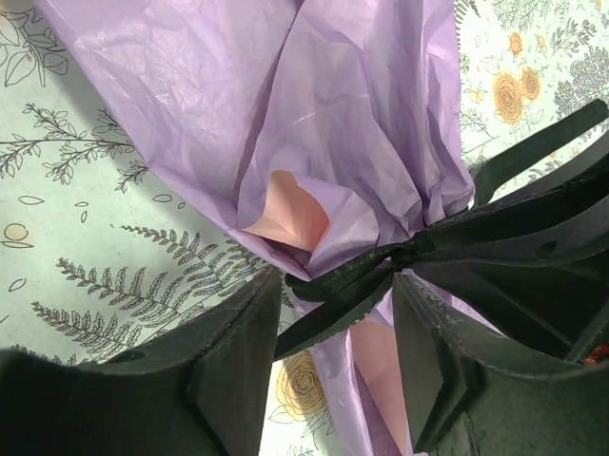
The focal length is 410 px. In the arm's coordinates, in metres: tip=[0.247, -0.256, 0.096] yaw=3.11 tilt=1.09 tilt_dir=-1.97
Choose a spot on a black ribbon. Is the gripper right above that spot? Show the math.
Black ribbon: at (350, 289)
Going straight down, the gripper lands at: (249, 280)
Offset right in the image ≈ 0.025 m
Offset up in the image ≈ -0.003 m
Image right, in the arm's axes = (cos(yaw), sin(yaw)) = (cos(3.11), sin(3.11)) = (-1.000, 0.032)
Image up, in the arm's axes = (-sin(yaw), cos(yaw)) = (-0.032, -1.000)
Move = offset right × image right + offset up × image up = 0.025 × (-1.000, 0.032) + (-0.003) × (-0.032, -1.000) = (-0.025, 0.004) m
Target = tip + move = (0.247, -0.256) + (-0.025, 0.004) = (0.222, -0.252) m
Distance to move = √((-0.025)² + 0.004²) = 0.025 m
Lined up (within 0.02 m)? 0.025 ≥ 0.02, so no
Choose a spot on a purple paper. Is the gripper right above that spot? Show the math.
Purple paper: at (252, 87)
Going straight down, the gripper lands at: (249, 280)
Offset right in the image ≈ -0.011 m
Offset up in the image ≈ 0.096 m
Image right, in the arm's axes = (cos(yaw), sin(yaw)) = (cos(3.11), sin(3.11)) = (-1.000, 0.032)
Image up, in the arm's axes = (-sin(yaw), cos(yaw)) = (-0.032, -1.000)
Move = offset right × image right + offset up × image up = -0.011 × (-1.000, 0.032) + 0.096 × (-0.032, -1.000) = (0.008, -0.096) m
Target = tip + move = (0.247, -0.256) + (0.008, -0.096) = (0.255, -0.352) m
Distance to move = √(0.008² + (-0.096)²) = 0.096 m
Lined up (within 0.02 m)? 0.096 ≥ 0.02, so no
